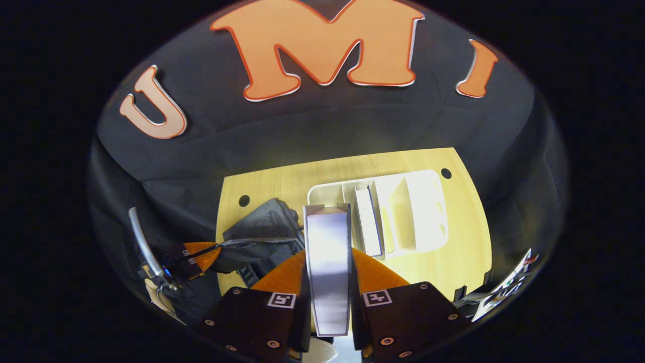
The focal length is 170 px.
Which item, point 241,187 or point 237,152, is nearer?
point 237,152

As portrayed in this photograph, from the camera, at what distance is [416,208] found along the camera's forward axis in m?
0.355

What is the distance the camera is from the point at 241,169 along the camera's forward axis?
2.065 ft

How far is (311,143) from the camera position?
1.649ft

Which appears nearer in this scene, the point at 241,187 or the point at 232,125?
the point at 232,125

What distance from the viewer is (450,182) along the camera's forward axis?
1.721 feet

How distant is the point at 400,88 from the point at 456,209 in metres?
0.533

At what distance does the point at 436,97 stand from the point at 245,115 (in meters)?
0.484

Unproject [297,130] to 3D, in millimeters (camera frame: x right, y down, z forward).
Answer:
(-73, -171, 423)

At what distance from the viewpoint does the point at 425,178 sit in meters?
0.369

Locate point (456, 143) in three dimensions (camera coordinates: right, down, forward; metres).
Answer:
(0.615, -0.219, 0.541)

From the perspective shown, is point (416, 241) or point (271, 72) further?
point (416, 241)

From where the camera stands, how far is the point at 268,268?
1.438 feet

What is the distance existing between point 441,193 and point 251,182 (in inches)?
27.39

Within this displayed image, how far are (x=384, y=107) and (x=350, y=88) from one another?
0.114 metres

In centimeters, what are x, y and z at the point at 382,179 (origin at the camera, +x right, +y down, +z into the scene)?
(14.5, -1.6, 38.7)

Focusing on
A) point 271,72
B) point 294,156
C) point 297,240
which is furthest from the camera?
point 294,156

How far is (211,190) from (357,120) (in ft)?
2.587

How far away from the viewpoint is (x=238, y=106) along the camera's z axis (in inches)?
11.20

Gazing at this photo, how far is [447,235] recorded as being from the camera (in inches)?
12.43

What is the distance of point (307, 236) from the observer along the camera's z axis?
0.100 meters

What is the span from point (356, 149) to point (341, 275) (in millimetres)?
544

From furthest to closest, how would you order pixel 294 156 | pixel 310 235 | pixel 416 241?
1. pixel 294 156
2. pixel 416 241
3. pixel 310 235
